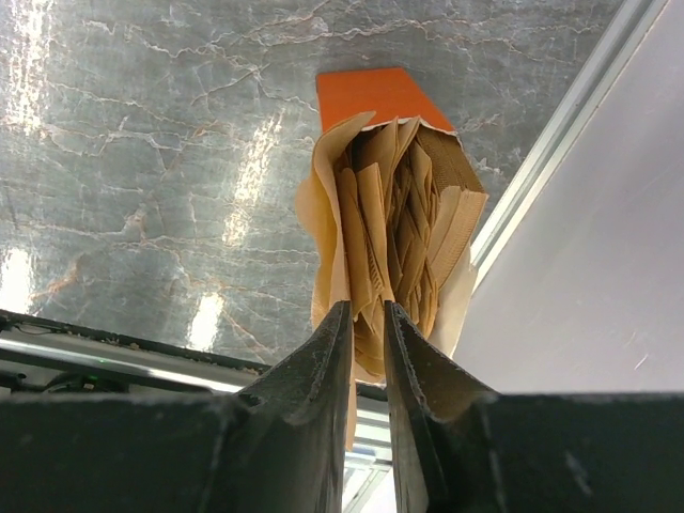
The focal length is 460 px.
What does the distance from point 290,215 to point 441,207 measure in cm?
18.6

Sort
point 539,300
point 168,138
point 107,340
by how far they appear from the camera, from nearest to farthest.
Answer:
point 168,138 < point 539,300 < point 107,340

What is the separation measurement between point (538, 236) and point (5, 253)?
1.314ft

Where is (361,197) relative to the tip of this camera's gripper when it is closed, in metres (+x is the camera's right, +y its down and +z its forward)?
(-0.001, -0.039, 0.015)

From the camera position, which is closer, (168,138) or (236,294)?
(168,138)

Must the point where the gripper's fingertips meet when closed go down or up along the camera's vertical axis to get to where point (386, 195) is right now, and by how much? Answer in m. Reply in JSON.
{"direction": "up", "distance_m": 0.040}

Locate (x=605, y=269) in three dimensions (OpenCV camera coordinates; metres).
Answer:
(0.181, 0.009, 0.303)

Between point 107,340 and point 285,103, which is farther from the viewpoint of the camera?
point 107,340

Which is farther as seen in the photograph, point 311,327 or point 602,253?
point 311,327

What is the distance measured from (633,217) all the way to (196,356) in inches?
14.05

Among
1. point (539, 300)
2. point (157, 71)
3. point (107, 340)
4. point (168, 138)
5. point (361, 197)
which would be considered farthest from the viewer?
point (107, 340)

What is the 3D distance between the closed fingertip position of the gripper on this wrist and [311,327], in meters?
0.255

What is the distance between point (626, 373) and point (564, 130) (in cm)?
17.3

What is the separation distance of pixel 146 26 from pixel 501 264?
0.322m

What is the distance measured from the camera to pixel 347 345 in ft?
0.413

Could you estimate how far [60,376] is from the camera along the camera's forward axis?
15.35 inches

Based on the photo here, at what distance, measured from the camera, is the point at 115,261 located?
349 millimetres

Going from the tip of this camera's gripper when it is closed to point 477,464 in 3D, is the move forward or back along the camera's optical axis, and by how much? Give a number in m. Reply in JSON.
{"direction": "back", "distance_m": 0.113}

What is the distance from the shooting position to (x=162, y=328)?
1.266ft

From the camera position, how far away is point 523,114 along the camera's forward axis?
0.311m

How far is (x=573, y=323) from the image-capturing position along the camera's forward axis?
31.8 cm

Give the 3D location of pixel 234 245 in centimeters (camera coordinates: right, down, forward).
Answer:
(-7.9, -0.8, 34.9)

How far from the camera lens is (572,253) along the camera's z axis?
33.6 cm

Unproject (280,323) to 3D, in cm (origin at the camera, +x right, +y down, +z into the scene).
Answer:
(-5.1, 5.6, 39.3)

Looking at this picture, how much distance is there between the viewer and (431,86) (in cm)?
29.7

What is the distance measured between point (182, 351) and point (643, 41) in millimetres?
424

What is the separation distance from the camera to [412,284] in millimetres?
184
